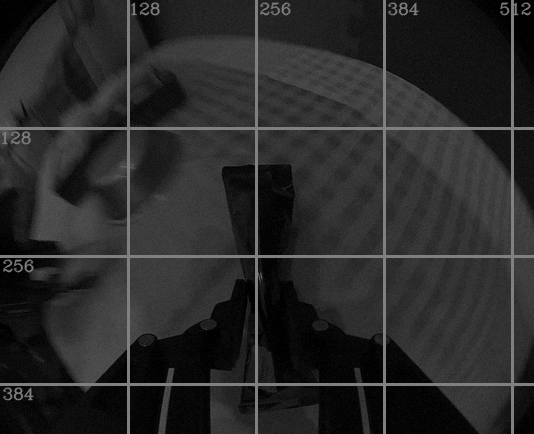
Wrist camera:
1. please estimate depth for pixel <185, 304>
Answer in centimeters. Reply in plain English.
Somewhere near 16.7cm.
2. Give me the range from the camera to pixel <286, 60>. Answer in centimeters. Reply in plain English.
Close to 28.7cm.
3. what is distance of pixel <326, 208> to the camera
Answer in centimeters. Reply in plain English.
Around 18.1cm.
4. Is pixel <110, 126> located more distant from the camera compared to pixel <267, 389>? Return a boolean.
True
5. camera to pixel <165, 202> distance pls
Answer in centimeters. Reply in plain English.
20.9cm from the camera.
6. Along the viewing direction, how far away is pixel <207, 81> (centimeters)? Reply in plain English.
About 29.7cm.
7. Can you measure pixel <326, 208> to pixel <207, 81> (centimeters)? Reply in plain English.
About 32.1cm.
